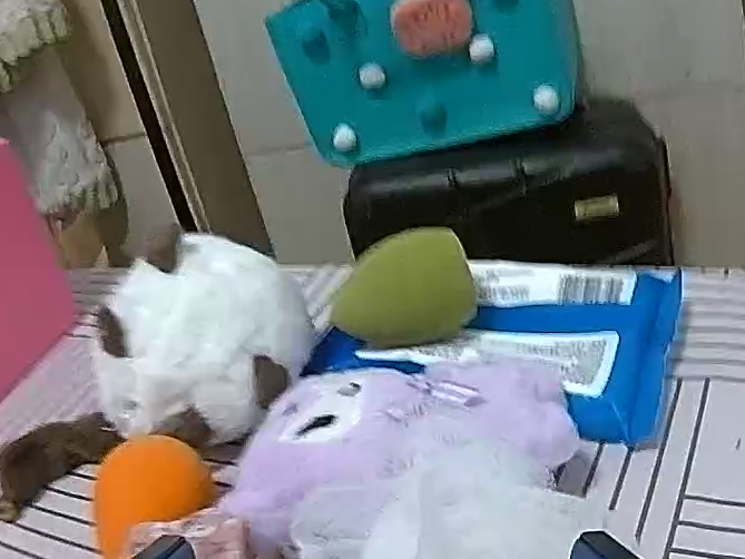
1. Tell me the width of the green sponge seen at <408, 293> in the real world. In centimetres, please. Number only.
4.7
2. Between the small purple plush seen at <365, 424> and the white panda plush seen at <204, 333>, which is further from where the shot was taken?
white panda plush
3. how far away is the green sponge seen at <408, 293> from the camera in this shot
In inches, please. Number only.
11.0
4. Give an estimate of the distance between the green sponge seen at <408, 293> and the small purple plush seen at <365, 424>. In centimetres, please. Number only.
6.6
